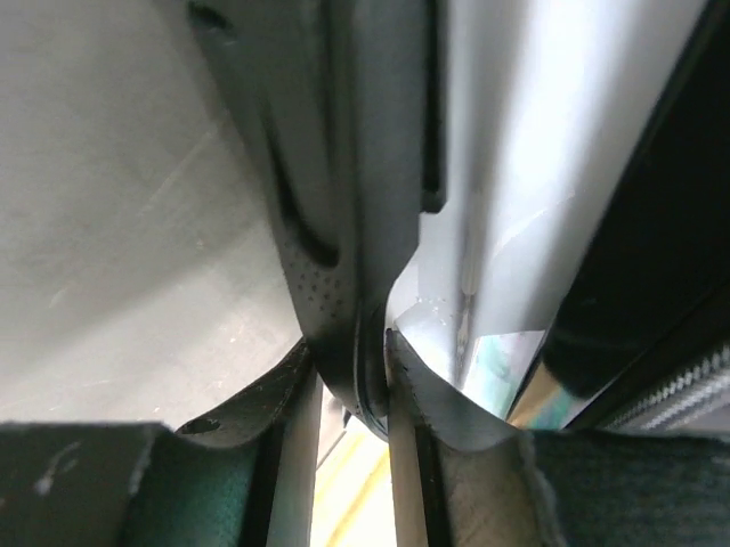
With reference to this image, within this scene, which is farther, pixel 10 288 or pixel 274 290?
pixel 274 290

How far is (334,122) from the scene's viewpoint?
0.067m

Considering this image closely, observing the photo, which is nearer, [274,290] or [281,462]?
[281,462]

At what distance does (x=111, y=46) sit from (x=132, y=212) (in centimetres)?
4.1

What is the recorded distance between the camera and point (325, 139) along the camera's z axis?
70mm

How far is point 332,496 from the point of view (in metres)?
0.358

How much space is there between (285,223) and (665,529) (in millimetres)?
80

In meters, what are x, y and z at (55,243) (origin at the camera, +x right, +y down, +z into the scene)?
(-0.075, -0.008, 0.107)

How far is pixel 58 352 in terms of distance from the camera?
0.124 meters

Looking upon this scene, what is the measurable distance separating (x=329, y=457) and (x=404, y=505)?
30.4cm

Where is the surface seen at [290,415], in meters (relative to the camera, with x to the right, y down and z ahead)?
(-0.013, 0.025, 0.080)

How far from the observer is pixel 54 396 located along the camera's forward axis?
0.426ft

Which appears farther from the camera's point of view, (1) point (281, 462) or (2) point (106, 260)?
(2) point (106, 260)

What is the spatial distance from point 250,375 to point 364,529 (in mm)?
208

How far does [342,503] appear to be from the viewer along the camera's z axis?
1.163ft

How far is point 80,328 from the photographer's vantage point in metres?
0.125

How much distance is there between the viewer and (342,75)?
6.2 cm
